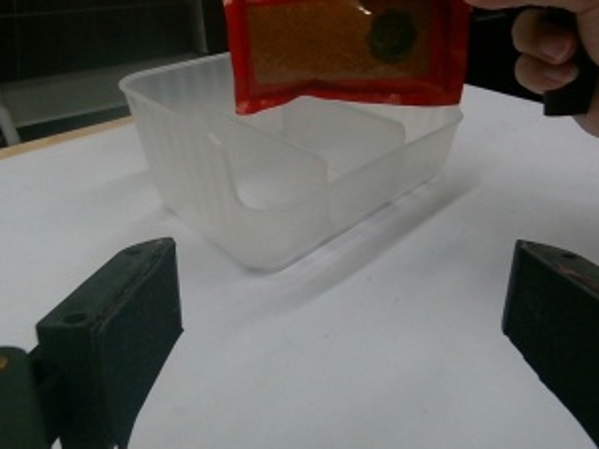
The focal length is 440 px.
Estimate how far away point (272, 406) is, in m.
0.198
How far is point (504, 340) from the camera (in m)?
0.231
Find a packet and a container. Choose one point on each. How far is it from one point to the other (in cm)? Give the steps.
Packet: pixel (350, 50), depth ≈ 26.7 cm
Container: pixel (272, 176), depth ≈ 30.2 cm
Gap in the image plane ≈ 8.8 cm
Depth gap = 30.2 − 26.7 = 3.5 cm
Distance = √(gap in the image plane² + depth gap²) = √(8.8² + 3.5²) = 9.5 cm
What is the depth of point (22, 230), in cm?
30.4
